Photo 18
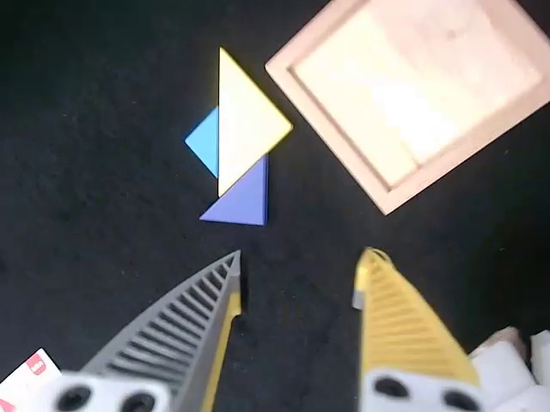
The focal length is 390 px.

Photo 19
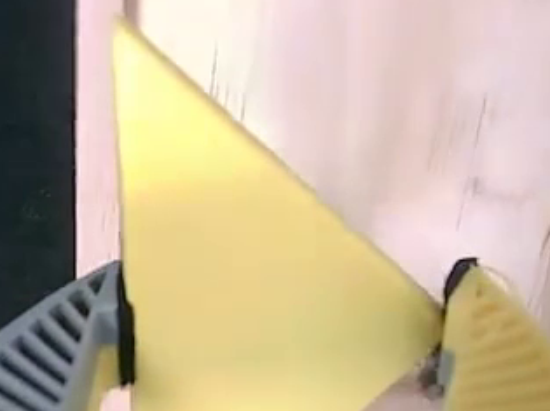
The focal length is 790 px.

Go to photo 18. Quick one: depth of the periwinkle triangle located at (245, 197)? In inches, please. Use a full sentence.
The periwinkle triangle located at (245, 197) appears at a camera distance of 10.2 inches.
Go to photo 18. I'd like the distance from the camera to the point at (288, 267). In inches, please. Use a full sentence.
Along the camera's viewing axis, the point at (288, 267) is 10.6 inches out.
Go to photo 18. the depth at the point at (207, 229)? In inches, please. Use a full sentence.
The point at (207, 229) sits 11.1 inches from the camera.
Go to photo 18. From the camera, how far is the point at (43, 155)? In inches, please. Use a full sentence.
Along the camera's viewing axis, the point at (43, 155) is 12.2 inches out.
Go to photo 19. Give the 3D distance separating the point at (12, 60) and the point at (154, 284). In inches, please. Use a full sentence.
The distance of the point at (12, 60) from the point at (154, 284) is about 2.8 inches.
